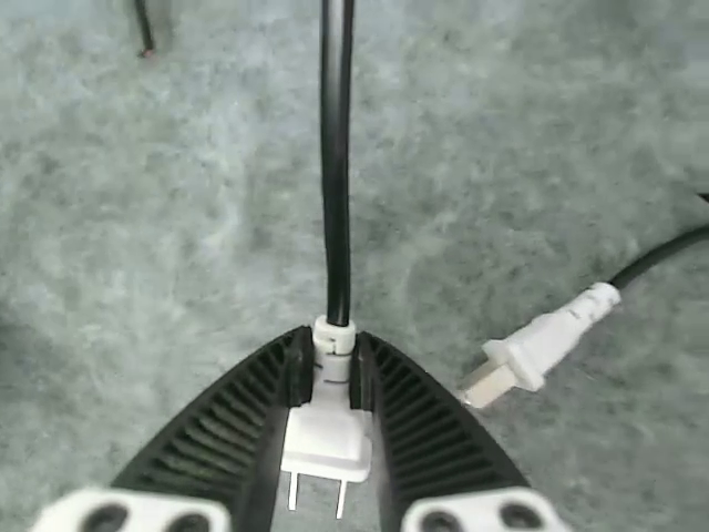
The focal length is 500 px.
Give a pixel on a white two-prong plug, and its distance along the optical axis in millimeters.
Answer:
[327,436], 127 millimeters

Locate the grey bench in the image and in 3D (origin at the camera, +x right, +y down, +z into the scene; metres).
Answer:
[134,222], at (-0.063, -0.011, 0.149)

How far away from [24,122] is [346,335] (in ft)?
0.37

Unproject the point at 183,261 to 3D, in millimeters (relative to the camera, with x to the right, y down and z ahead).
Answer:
(-49, 0, 150)

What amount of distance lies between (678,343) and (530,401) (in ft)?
0.16

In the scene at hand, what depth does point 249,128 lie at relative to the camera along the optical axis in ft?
0.48

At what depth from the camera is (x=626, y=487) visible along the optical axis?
15.8 cm

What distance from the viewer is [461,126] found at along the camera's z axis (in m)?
0.14

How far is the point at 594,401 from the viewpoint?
155 mm

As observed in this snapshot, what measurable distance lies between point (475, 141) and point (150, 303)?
108 millimetres

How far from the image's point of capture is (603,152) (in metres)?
0.14

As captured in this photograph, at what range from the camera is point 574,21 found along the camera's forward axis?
14.1 cm

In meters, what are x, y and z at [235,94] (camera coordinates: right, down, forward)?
(-0.032, -0.047, 0.144)

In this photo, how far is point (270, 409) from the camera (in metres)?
0.10

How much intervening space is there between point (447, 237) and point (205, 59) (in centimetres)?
8.6

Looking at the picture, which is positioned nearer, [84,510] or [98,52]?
[84,510]

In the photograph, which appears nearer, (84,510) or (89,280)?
(84,510)

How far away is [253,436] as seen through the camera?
92 millimetres
